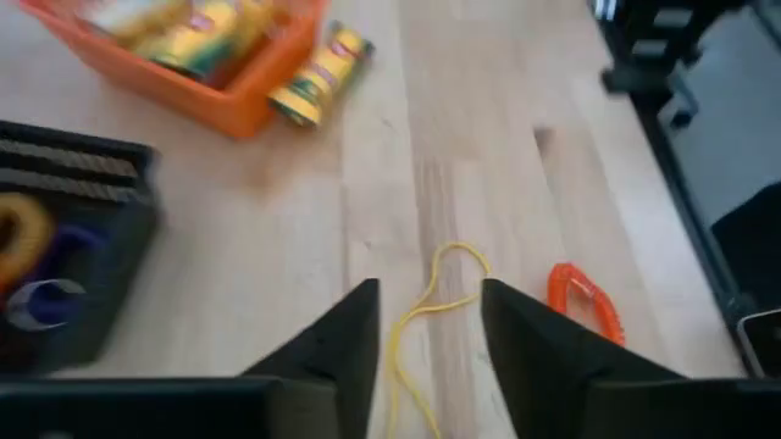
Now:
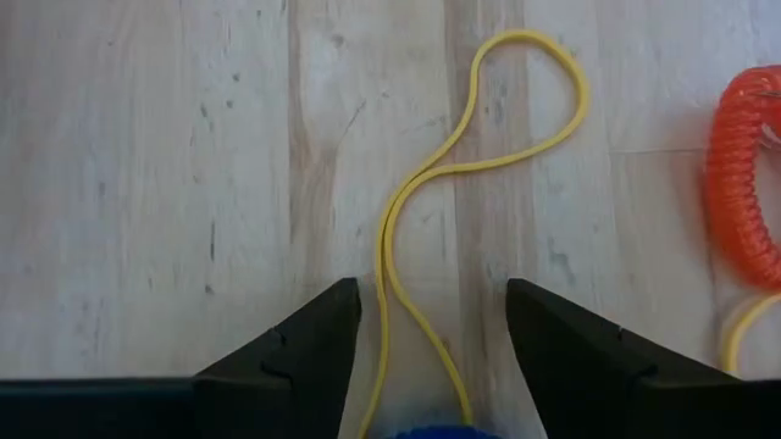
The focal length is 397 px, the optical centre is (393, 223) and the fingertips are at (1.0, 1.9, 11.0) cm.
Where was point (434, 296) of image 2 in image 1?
[420, 382]
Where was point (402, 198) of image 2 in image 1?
[401, 325]
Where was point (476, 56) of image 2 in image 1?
[435, 255]
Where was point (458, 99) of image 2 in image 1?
[427, 276]
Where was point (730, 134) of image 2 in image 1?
[555, 293]
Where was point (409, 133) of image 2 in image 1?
[403, 292]
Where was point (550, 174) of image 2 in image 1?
[475, 313]
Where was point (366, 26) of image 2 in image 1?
[382, 237]
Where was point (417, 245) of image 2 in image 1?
[410, 353]
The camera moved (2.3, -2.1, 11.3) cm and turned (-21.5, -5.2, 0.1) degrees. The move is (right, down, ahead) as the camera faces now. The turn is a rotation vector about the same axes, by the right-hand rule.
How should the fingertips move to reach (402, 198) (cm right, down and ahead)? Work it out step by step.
In image 1: (401, 325)
Lens distortion: small
With the camera's turn undone = (401, 325) rotated by (21.5, 5.2, -0.1) degrees = (437, 174)
Disparity in x = 437 - 402 = 35 px
Pixels from centre = 437 - 393 = 44 px
Depth = (focal length * move right - pixels from centre * move ahead) / disparity = (397 * 2.3 - 44 * 11.3) / 35 = (913.1 - 497.2) / 35 = 415.9 / 35 = 11.9 cm
Right of the camera = (x - centre x) * depth / focal length = (402 - 393) * 11.9 / 397 = 0.3 cm
Down from the camera = (y - centre y) * depth / focal length = (198 - 223) * 11.9 / 397 = -0.7 cm
From the fingertips = (right, down, depth) - fingertips = (0.3, -0.7, 11.9) - (1.0, 1.9, 11.0) = (-0.7, -2.6, 0.9) cm
Between the fingers? no
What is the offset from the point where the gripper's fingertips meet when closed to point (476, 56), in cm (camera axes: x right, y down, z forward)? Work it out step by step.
In image 1: (435, 255)
Lens distortion: small
With the camera's turn undone = (435, 255) rotated by (21.5, 5.2, -0.1) degrees = (475, 102)
Disparity in y = 102 - 56 = 46 px
Pixels from centre = 102 - 223 = -121 px
Depth = (focal length * move down - pixels from centre * move ahead) / disparity = (397 * (-2.1) - (-121) * 11.3) / 46 = (-833.7 - (-1367.3)) / 46 = 533.6 / 46 = 11.6 cm
Right of the camera = (x - centre x) * depth / focal length = (476 - 393) * 11.6 / 397 = 2.4 cm
Down from the camera = (y - centre y) * depth / focal length = (56 - 223) * 11.6 / 397 = -4.9 cm
From the fingertips = (right, down, depth) - fingertips = (2.4, -4.9, 11.6) - (1.0, 1.9, 11.0) = (1.4, -6.8, 0.6) cm
Between the fingers? no
